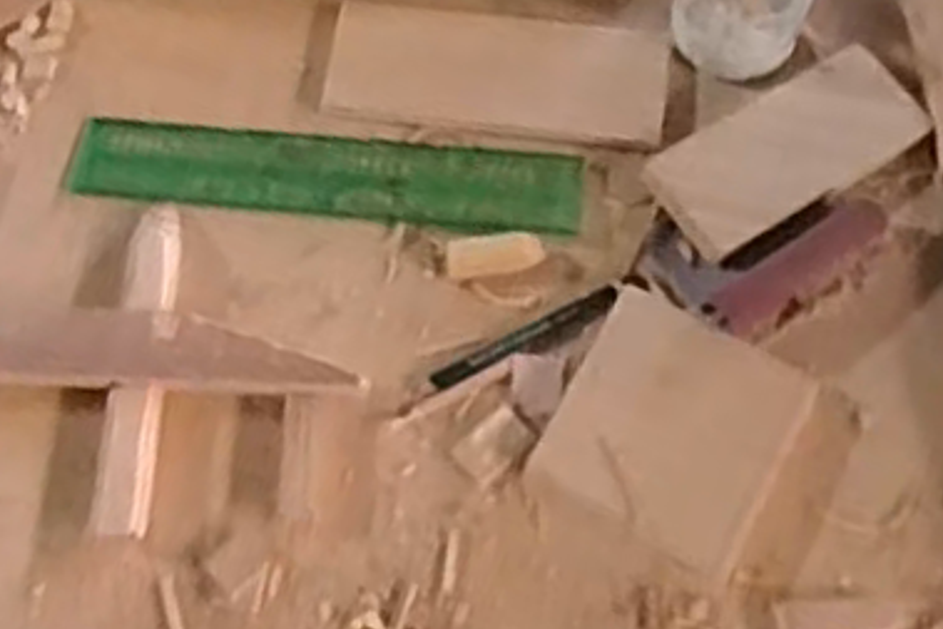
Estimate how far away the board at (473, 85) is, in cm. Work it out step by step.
Edges: (327, 61), (668, 94)
Actual size: about 17.4 cm
Apparent size = sqrt((668 - 327)^2 + (94 - 61)^2) = 343 px
Focal length: about 1420 px
Depth = focal length * actual size / apparent size = 1420 * 17.4 / 343 = 72.0 cm
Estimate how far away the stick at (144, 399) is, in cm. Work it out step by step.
Edges: (163, 207), (117, 538)
Actual size: about 15.2 cm
Apparent size = sqrt((163 - 117)^2 + (538 - 207)^2) = 334 px
Depth = focal length * actual size / apparent size = 1420 * 15.2 / 334 = 64.6 cm
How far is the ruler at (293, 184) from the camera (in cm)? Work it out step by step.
Edges: (72, 158), (585, 197)
Actual size: about 25.4 cm
Apparent size = sqrt((585 - 72)^2 + (197 - 158)^2) = 514 px
Depth = focal length * actual size / apparent size = 1420 * 25.4 / 514 = 70.2 cm
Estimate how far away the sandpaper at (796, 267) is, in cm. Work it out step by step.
Edges: (715, 324), (885, 211)
Actual size: about 9.5 cm
Apparent size = sqrt((885 - 715)^2 + (324 - 211)^2) = 204 px
Depth = focal length * actual size / apparent size = 1420 * 9.5 / 204 = 66.1 cm
